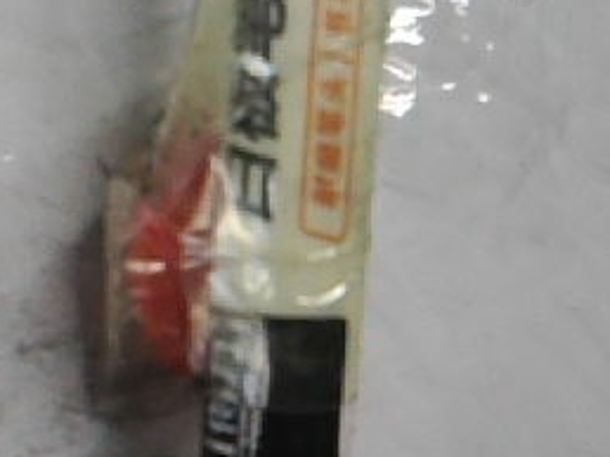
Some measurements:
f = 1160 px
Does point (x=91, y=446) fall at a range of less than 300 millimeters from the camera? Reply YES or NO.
YES
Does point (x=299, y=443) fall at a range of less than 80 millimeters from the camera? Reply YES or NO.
NO
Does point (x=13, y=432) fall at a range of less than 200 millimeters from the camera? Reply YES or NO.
YES
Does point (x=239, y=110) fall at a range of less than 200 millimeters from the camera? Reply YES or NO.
YES
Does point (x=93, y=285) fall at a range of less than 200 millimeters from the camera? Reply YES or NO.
YES
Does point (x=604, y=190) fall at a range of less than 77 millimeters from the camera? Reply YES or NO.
NO
